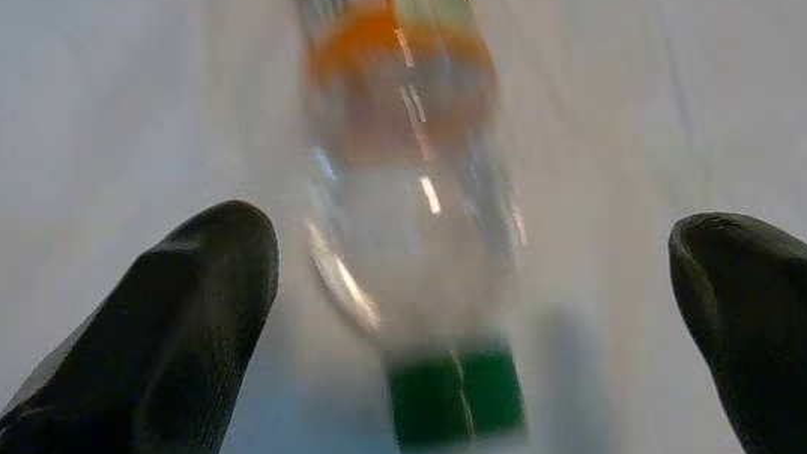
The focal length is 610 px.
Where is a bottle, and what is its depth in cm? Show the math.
Pixel: (414, 220)
Endpoints: (315, 143), (495, 133)
Size in the image = √((495 - 315)² + (143 - 133)²) = 180 px
Real size ≈ 5.4 cm
Depth = focal length · real size / size in the image = 610 · 5.4 / 180 = 18.3 cm
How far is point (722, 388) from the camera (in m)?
0.088
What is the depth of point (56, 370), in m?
0.060
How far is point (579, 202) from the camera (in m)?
0.182
